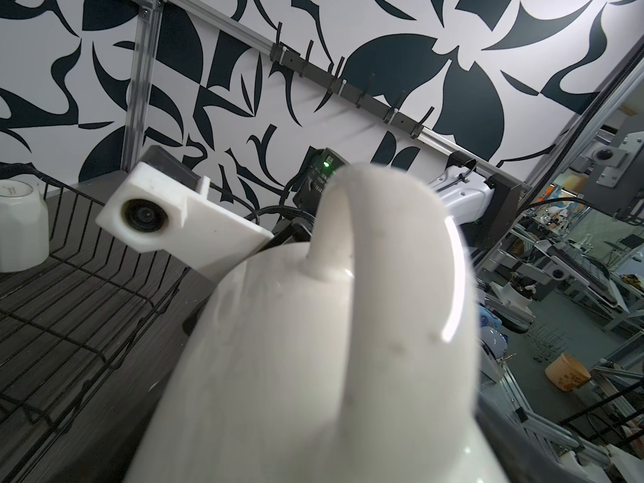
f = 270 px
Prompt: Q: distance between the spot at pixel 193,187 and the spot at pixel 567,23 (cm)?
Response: 81.1 cm

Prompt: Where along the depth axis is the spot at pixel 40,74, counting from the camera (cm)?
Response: 47.0 cm

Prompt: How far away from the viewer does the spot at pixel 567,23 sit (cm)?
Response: 56.3 cm

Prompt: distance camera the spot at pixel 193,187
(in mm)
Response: 150 mm

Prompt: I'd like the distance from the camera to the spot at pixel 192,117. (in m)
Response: 0.721 m

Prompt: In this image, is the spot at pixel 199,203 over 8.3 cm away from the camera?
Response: Yep

